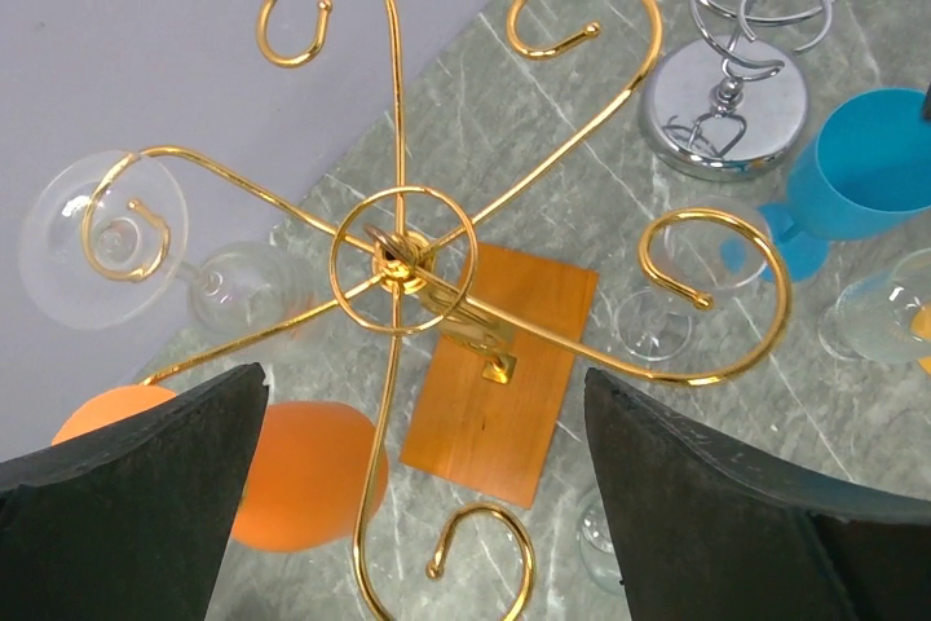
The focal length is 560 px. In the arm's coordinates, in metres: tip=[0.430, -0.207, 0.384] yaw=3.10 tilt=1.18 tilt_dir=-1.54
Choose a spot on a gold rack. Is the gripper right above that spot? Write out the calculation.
Gold rack: pixel (405, 255)
Going straight down, the gripper lands at: (512, 449)
Error right in the image ≈ -0.014 m
Error up in the image ≈ 0.049 m
Image right, in the arm's axes = (cos(yaw), sin(yaw)) = (cos(3.10), sin(3.10)) = (-0.999, 0.042)
Image up, in the arm's axes = (-sin(yaw), cos(yaw)) = (-0.042, -0.999)
Move = error right × image right + error up × image up = -0.014 × (-0.999, 0.042) + 0.049 × (-0.042, -0.999) = (0.012, -0.050) m
Target = tip + move = (0.430, -0.207) + (0.012, -0.050) = (0.442, -0.257) m
Length of the move = √(0.012² + (-0.050)²) = 0.051 m
Lined up (within 0.02 m)? 0.051 ≥ 0.02, so no
